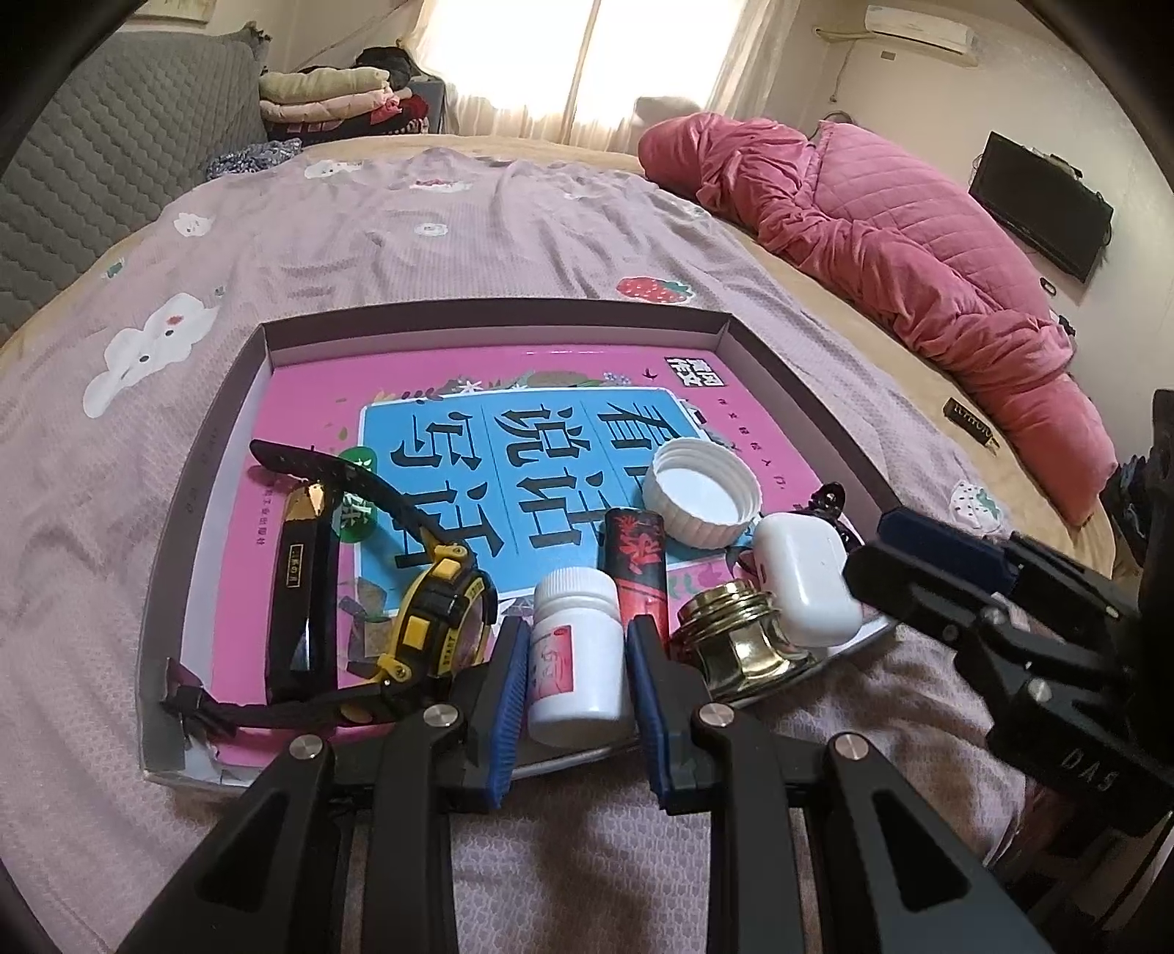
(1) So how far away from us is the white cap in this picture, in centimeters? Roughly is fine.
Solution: ~19 cm
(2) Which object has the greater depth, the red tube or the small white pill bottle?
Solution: The red tube
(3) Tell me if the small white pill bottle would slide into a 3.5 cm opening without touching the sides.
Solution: Yes
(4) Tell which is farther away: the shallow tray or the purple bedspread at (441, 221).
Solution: The purple bedspread
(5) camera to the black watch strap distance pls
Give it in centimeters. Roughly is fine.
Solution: ~14 cm
